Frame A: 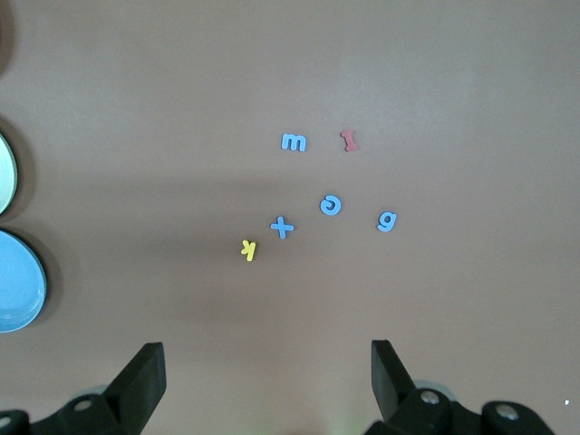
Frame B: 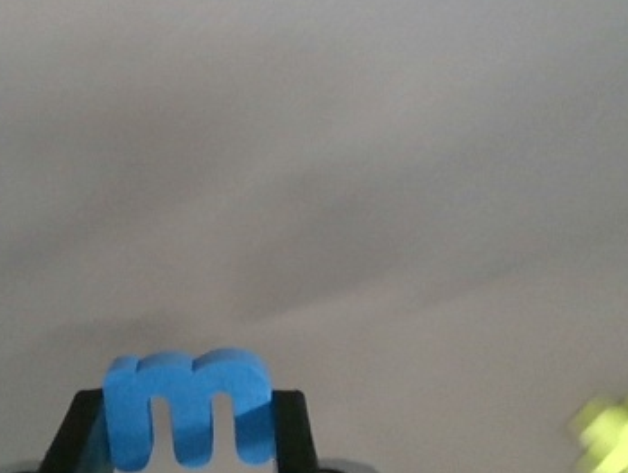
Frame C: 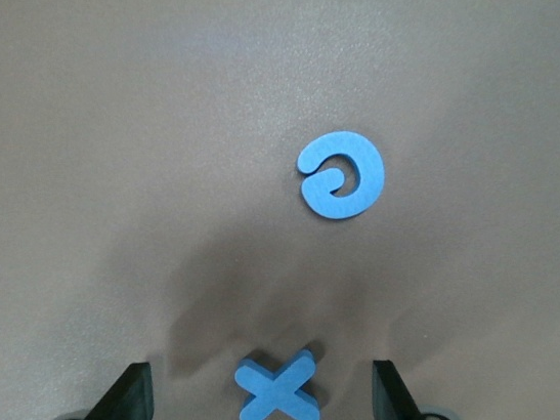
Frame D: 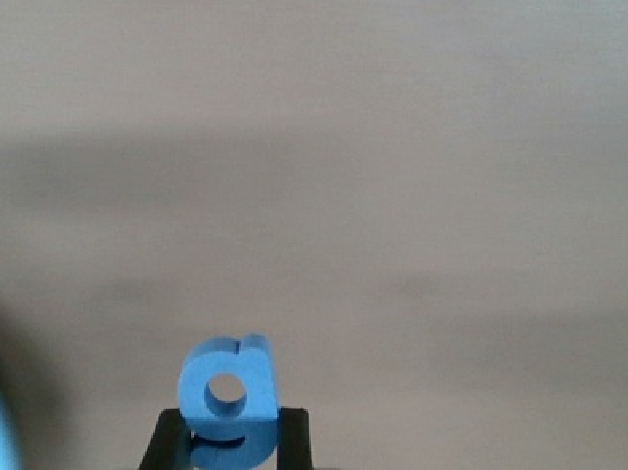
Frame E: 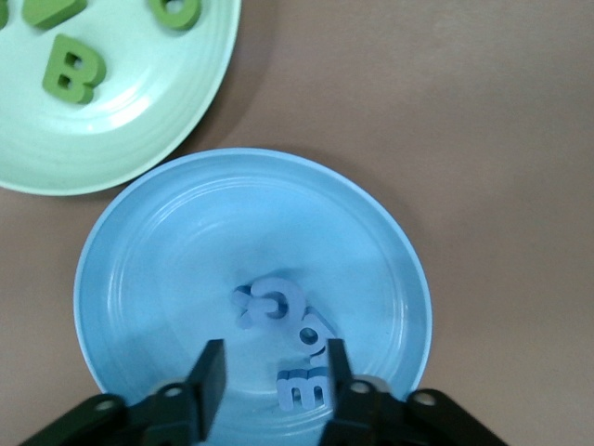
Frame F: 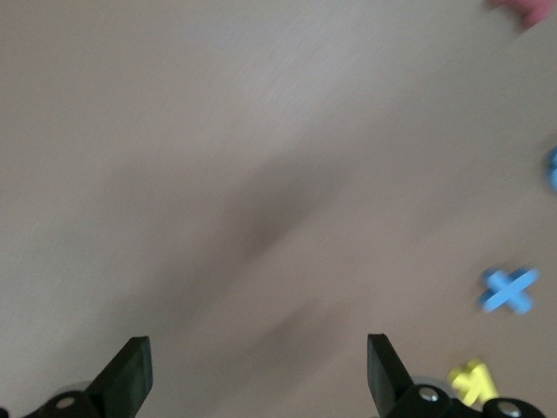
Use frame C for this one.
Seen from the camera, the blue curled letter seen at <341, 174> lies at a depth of 0.145 m.
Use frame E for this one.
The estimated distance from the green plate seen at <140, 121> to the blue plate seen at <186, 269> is 0.086 m.
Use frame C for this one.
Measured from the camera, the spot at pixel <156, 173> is 0.153 m away.
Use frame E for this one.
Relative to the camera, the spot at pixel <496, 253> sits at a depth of 0.203 m.
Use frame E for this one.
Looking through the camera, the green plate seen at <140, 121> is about 0.188 m away.
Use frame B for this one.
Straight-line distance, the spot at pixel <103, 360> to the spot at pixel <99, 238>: 0.040 m.
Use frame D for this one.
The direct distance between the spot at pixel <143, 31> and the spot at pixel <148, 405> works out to 0.152 m.
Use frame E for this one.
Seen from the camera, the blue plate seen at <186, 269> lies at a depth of 0.212 m.
